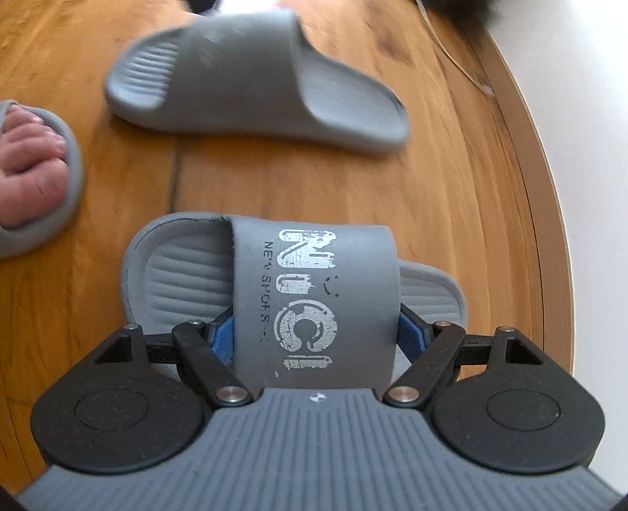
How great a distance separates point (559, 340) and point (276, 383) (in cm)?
50.6

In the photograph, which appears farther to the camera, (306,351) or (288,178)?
(288,178)

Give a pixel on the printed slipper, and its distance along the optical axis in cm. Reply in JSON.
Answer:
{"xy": [314, 291], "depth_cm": 12.4}

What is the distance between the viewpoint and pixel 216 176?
0.17 m

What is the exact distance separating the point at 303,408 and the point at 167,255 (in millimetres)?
113

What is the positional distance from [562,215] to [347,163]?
1.544ft

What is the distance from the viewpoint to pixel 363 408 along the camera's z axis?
0.06 metres

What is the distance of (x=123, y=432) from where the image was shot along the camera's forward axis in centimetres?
4.0

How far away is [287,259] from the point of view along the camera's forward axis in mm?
126

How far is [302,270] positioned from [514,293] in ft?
1.18

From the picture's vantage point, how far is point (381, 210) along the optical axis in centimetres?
22.4

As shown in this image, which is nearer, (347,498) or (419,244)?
(347,498)

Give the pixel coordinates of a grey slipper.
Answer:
(74,171)

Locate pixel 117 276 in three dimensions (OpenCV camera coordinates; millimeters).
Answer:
(-109, 11, 130)

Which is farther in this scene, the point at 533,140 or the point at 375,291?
the point at 533,140

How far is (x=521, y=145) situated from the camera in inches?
18.85

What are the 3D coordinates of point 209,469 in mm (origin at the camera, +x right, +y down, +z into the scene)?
(-18, 36, 37)

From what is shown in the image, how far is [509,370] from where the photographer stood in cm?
6.2

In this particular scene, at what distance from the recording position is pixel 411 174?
258 millimetres
